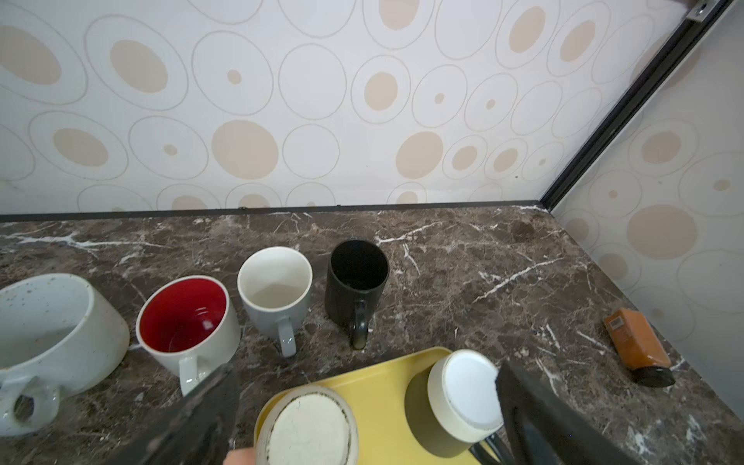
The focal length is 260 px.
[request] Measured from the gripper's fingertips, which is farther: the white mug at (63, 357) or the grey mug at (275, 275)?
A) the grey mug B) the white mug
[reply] B
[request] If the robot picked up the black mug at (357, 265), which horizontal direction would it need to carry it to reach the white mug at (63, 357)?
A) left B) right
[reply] A
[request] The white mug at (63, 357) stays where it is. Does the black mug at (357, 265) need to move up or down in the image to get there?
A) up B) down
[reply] B
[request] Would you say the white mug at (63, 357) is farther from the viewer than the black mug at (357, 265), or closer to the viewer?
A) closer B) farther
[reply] A
